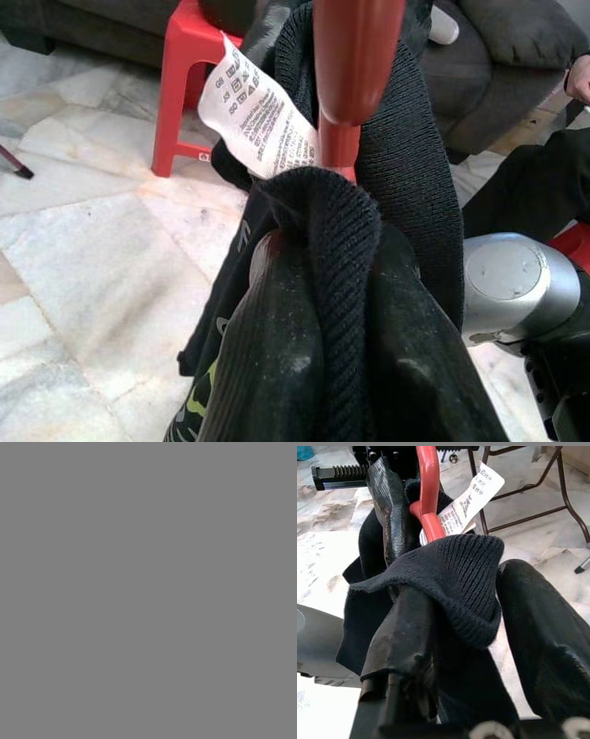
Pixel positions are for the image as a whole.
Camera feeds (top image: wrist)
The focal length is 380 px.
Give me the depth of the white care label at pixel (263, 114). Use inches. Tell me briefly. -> The camera is separated from the white care label at pixel (263, 114) by 3.8 inches.
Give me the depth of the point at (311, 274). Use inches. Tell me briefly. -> The camera is separated from the point at (311, 274) by 2.5 inches.
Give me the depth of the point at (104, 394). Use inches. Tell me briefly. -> The camera is separated from the point at (104, 394) by 27.7 inches.
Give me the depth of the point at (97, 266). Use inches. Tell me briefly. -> The camera is separated from the point at (97, 266) by 33.0 inches.
